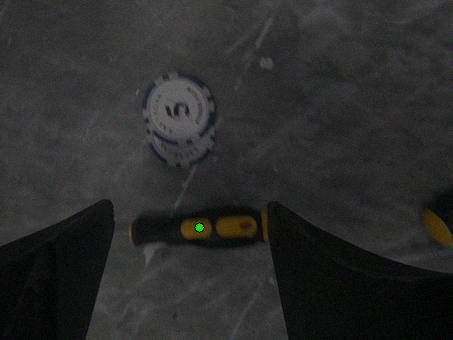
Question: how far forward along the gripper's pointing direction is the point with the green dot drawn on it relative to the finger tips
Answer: 0.006 meters.

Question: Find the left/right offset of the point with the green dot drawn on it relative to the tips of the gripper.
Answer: Right 0.005 meters.

